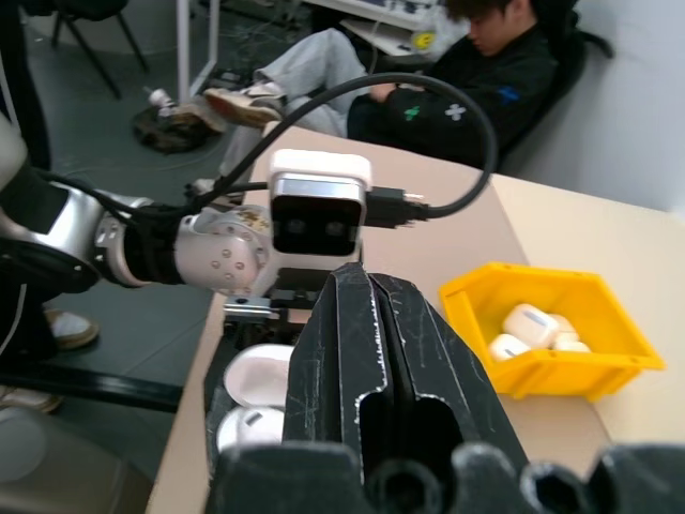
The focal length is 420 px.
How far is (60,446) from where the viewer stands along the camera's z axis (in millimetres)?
388

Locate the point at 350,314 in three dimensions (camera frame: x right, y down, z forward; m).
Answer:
(0.002, 0.010, 0.071)

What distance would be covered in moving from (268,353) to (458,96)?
164 mm

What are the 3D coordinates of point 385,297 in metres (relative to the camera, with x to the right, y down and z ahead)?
(0.009, 0.008, 0.078)

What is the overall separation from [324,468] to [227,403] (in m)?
0.120

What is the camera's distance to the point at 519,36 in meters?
1.036

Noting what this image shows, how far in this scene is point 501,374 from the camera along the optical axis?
1.199 ft

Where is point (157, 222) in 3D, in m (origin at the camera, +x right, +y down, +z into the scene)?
(-0.121, -0.022, 0.281)

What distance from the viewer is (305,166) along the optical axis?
0.622 feet

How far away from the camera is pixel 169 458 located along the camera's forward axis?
28.6 centimetres

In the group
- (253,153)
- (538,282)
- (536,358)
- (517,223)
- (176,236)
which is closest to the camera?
(253,153)

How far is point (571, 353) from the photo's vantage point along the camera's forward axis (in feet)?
1.178

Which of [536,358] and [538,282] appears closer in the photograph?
[536,358]

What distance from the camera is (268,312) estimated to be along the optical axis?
0.192 meters

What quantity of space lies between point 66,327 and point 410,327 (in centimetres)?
120.4

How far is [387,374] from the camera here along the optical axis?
0.061m

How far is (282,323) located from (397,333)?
0.421 ft

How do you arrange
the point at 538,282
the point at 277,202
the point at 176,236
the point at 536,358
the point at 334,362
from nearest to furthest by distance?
the point at 334,362
the point at 277,202
the point at 176,236
the point at 536,358
the point at 538,282

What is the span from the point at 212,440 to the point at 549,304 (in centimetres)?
41.4

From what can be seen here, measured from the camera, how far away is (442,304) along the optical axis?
17.31 inches

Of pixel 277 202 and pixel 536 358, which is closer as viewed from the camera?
pixel 277 202

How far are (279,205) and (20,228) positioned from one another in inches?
7.87

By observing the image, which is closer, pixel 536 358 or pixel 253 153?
pixel 253 153
